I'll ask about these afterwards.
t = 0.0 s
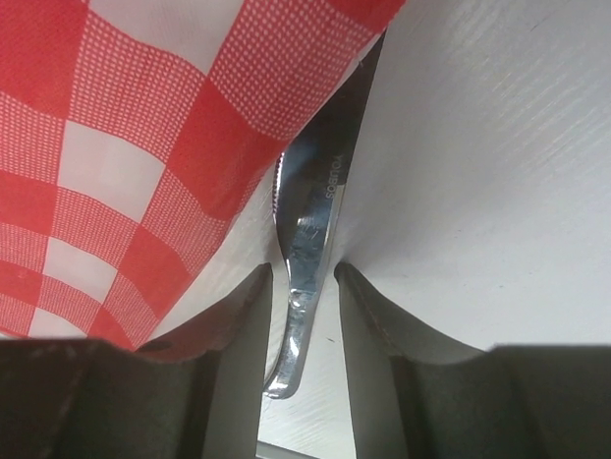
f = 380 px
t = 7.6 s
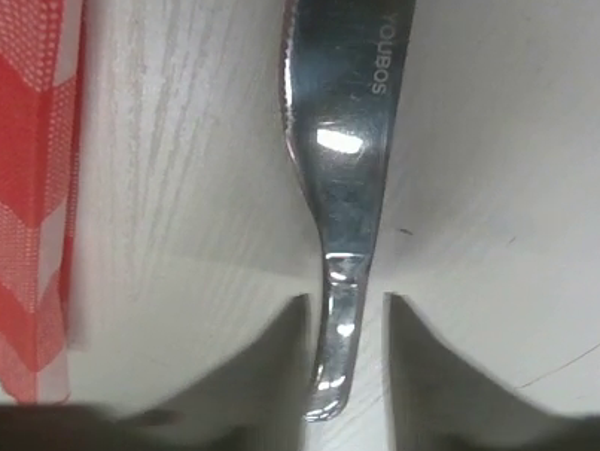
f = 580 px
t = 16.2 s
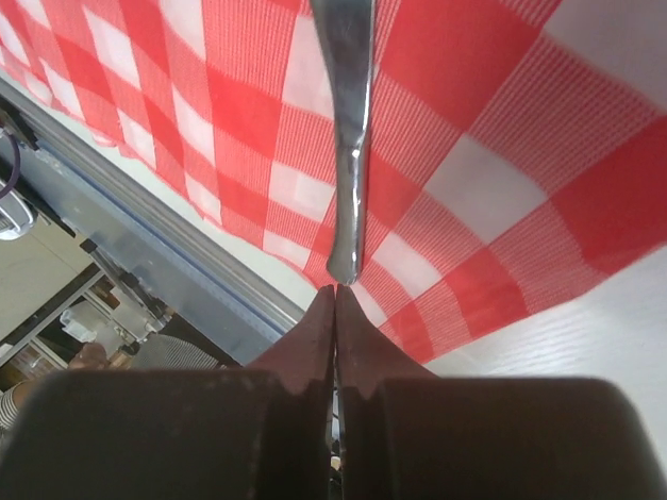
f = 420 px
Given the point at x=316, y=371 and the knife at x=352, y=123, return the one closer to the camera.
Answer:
the point at x=316, y=371
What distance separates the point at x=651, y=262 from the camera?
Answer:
approx. 111 millimetres
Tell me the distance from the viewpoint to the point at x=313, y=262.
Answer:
approx. 236 millimetres
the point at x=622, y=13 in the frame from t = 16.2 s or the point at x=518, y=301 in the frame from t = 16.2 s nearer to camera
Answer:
the point at x=622, y=13 in the frame from t = 16.2 s
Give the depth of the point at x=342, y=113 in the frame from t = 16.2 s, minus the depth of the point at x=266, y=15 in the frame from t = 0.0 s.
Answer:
50 millimetres
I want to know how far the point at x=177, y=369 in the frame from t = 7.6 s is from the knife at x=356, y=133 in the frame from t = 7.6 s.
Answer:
approx. 141 millimetres
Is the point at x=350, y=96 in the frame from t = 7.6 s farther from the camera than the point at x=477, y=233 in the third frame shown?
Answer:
nope
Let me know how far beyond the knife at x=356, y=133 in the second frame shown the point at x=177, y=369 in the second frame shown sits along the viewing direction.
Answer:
approx. 112 millimetres
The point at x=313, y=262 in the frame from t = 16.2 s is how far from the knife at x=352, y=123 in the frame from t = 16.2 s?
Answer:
approx. 115 millimetres
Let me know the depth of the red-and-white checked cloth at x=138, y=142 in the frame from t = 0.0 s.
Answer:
approx. 111 millimetres
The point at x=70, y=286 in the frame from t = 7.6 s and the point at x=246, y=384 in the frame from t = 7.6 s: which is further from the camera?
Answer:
the point at x=70, y=286 in the frame from t = 7.6 s
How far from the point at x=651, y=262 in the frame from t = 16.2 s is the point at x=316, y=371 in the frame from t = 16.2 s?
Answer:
approx. 97 millimetres
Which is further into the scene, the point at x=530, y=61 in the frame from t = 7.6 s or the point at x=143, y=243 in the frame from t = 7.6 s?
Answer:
the point at x=143, y=243 in the frame from t = 7.6 s
